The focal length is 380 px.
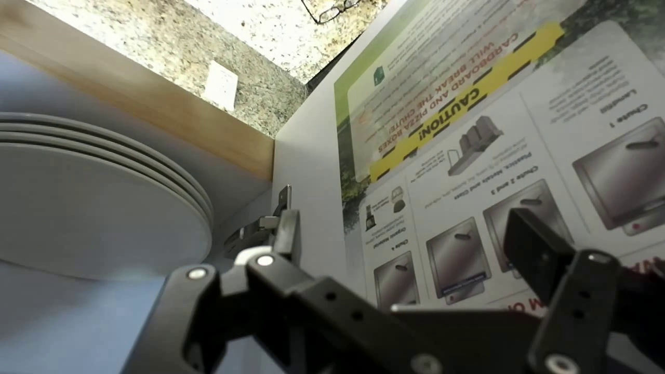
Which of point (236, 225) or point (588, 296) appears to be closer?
point (588, 296)

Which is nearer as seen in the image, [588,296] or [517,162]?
[588,296]

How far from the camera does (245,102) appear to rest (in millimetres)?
911

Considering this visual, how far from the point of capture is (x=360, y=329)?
81 millimetres

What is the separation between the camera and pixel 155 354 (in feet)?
0.260

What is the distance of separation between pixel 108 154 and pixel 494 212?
1.026 feet

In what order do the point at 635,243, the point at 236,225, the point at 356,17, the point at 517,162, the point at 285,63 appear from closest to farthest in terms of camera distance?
the point at 635,243 → the point at 517,162 → the point at 236,225 → the point at 356,17 → the point at 285,63

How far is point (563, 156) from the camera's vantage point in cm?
17.4

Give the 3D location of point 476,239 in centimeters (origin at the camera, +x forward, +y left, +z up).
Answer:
(19.8, -7.4, -2.7)

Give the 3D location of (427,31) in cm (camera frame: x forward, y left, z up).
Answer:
(29.5, -7.1, 12.1)

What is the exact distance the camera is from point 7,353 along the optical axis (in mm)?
443

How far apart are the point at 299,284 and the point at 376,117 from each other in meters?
0.234

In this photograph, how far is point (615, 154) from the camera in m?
0.157

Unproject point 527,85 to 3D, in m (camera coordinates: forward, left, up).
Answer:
(0.203, -0.103, 0.054)

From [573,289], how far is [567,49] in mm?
146

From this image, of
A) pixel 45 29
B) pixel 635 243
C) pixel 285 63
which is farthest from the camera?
pixel 285 63

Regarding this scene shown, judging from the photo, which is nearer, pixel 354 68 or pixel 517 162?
pixel 517 162

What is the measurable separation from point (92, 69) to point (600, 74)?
37.9 cm

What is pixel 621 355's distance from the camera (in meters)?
0.137

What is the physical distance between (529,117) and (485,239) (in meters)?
0.067

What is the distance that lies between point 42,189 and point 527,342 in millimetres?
406

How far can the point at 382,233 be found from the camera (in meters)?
0.262

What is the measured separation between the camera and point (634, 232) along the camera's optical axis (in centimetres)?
14.3
